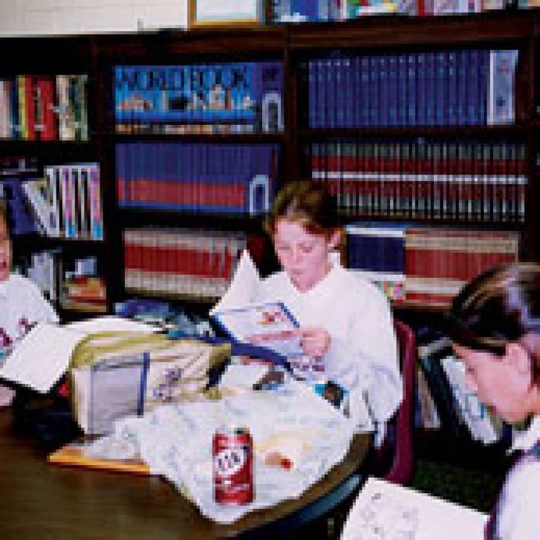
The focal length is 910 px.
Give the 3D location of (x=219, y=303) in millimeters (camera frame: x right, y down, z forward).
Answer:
(-135, 90, 2463)

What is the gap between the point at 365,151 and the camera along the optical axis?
3504 millimetres

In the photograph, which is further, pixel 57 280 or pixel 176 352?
pixel 57 280

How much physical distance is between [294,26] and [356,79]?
12.1 inches

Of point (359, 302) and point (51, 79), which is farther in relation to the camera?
point (51, 79)

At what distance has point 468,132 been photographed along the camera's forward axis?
10.7 ft

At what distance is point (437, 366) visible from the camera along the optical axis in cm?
351

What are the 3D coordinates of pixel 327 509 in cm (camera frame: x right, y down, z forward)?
(11, 44, 169)

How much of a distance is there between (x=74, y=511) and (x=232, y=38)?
7.63 feet

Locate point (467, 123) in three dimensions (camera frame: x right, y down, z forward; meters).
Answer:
(0.71, -0.53, 3.30)

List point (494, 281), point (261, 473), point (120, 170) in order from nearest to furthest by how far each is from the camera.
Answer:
point (494, 281) < point (261, 473) < point (120, 170)

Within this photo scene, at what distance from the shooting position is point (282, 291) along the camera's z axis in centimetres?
277

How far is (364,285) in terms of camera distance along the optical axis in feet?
8.48

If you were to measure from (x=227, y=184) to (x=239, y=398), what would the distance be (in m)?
1.81

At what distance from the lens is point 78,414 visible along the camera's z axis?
2.00 metres

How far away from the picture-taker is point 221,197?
12.4ft

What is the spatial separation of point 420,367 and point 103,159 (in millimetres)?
1613

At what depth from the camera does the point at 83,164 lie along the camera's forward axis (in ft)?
13.6

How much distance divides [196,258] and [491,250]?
124 centimetres

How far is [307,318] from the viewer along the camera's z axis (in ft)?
8.66

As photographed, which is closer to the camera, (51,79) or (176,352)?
(176,352)

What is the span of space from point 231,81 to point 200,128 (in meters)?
0.24

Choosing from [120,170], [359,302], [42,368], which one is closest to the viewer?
[42,368]
